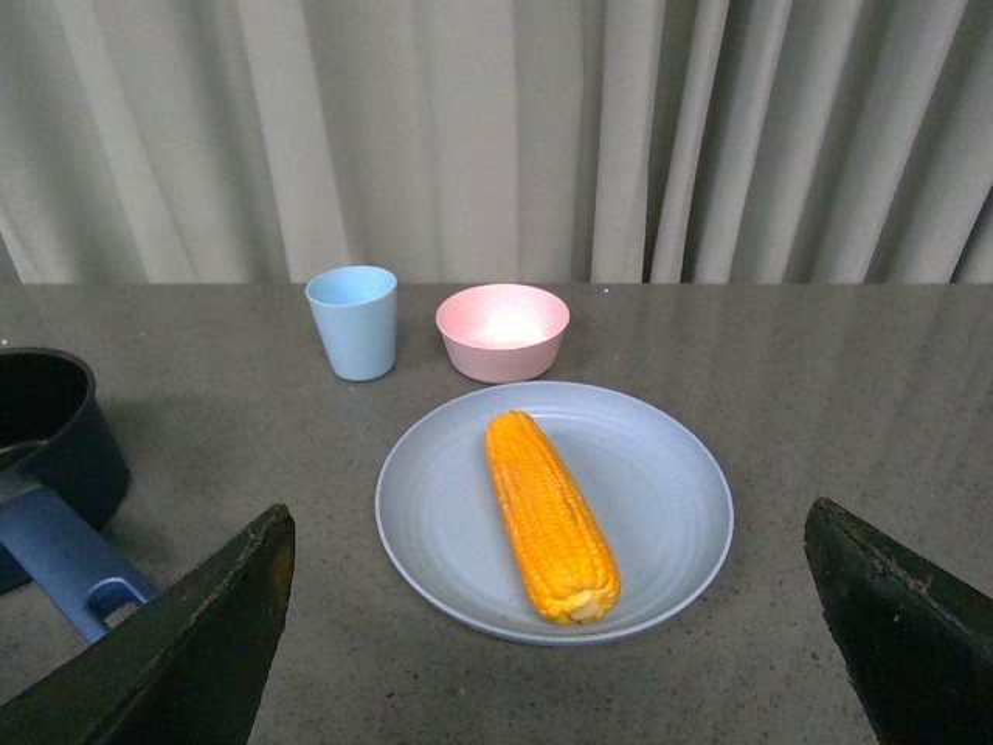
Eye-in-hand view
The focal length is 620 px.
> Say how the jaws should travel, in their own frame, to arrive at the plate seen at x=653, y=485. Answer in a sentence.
Shift 101mm to the right, 212mm down and 263mm forward.
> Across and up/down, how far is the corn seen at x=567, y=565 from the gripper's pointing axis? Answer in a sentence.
To line the gripper up with the corn seen at x=567, y=565 in its own frame, it should move 29mm to the right and 182mm down.
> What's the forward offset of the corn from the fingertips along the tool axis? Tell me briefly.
Roughly 161mm ahead of the tips.
